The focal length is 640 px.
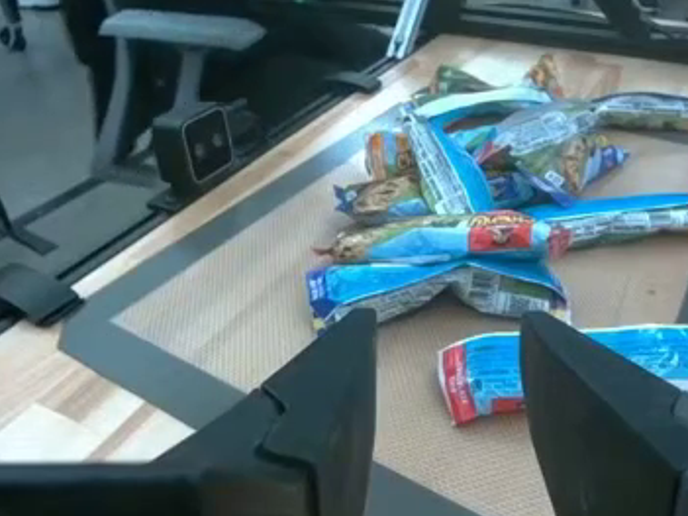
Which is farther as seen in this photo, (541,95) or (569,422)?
(541,95)

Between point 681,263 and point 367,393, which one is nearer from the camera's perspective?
point 367,393

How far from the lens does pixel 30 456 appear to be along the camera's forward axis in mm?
265

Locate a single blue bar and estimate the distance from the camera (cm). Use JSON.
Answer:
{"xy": [663, 358], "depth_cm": 25.8}

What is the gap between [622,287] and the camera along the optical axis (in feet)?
1.08

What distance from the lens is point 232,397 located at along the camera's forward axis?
0.932ft

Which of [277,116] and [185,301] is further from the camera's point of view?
[277,116]

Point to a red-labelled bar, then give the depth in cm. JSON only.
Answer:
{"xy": [496, 230], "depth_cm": 30.6}

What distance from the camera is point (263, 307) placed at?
0.33 metres

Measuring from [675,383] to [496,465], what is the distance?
0.08 m

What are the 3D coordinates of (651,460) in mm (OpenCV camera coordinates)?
(30, 20, 61)

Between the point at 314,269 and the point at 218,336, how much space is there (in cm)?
5.7

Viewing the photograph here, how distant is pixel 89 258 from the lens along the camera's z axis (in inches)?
14.87

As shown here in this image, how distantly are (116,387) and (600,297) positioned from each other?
9.43 inches

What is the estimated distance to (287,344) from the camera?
1.013 ft

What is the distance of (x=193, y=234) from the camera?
395mm

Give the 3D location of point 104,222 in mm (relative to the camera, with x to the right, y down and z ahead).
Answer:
(-168, -25, 460)

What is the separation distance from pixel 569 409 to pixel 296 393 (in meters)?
0.04

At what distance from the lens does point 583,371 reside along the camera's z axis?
0.08 meters
